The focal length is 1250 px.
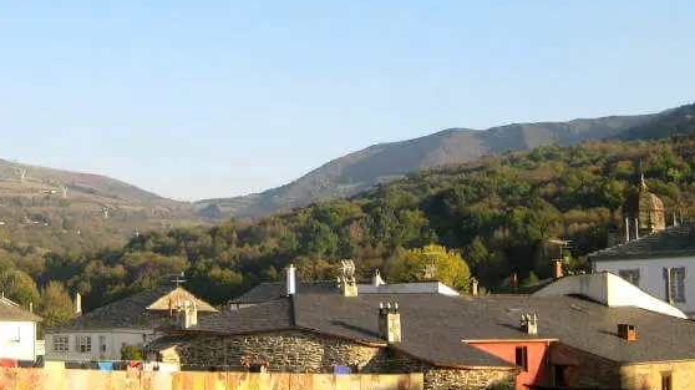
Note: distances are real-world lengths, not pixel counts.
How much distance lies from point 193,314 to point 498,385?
40.8 feet

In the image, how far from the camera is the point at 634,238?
77168 millimetres

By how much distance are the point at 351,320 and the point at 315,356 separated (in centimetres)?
287

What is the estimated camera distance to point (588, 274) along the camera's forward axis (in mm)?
61624

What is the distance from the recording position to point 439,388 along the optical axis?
4337cm

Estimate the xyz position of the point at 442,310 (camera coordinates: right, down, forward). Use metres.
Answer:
(3.88, 4.74, 51.80)

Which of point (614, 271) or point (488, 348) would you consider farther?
point (614, 271)

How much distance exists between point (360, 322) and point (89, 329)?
34942 mm

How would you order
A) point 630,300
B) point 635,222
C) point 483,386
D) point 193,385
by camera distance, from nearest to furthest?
1. point 193,385
2. point 483,386
3. point 630,300
4. point 635,222

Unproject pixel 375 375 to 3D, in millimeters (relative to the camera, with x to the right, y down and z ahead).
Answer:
(931, 6088, 42601)

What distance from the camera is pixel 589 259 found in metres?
72.3

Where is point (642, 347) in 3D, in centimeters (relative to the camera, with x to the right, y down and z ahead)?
(1166, 602, 5078)

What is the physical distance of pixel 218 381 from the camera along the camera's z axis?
3794 cm

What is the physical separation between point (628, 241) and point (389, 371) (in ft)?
108

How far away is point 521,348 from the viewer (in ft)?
159

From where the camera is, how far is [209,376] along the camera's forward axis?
1484 inches

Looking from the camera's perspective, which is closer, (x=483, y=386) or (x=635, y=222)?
(x=483, y=386)

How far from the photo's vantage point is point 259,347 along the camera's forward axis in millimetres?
45997

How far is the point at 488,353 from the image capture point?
152 ft

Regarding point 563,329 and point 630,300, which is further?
point 630,300

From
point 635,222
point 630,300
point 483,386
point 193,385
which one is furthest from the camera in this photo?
point 635,222

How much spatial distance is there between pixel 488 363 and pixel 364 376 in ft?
18.0

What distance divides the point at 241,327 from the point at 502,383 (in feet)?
32.2
